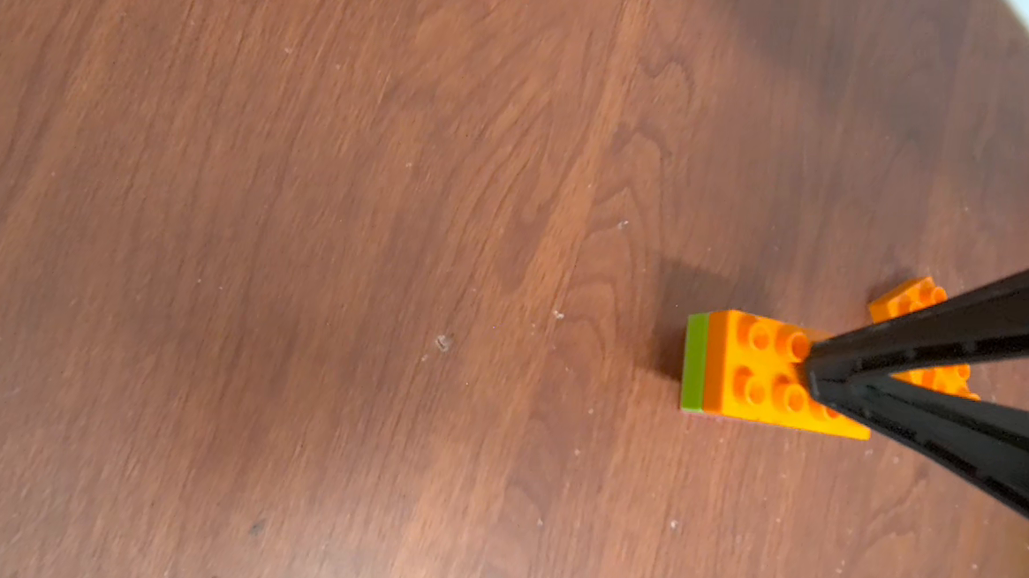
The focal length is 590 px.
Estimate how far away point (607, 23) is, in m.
0.23
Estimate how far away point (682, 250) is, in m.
0.23
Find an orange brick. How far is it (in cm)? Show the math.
Pixel: (755, 349)
Endpoints: (781, 424), (797, 328)
Span in pixels = √((797 − 781)² + (424 − 328)²) = 97 px
Actual span ≈ 3.1 cm
Depth = focal length × actual span ÷ span in pixels = 590 × 3.1 ÷ 97 = 18.9 cm
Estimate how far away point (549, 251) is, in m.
0.21
